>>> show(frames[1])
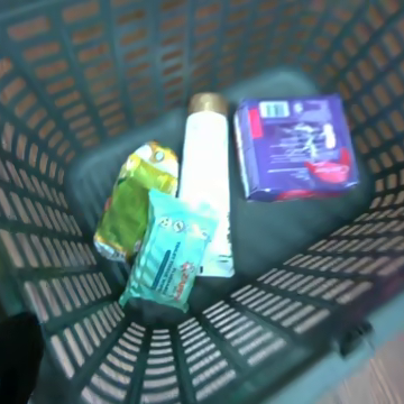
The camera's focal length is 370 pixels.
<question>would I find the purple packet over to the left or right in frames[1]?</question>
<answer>right</answer>
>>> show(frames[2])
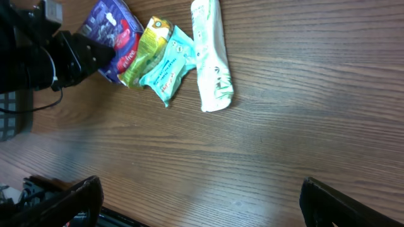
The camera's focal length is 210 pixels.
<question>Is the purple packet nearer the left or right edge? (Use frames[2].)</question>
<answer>left</answer>
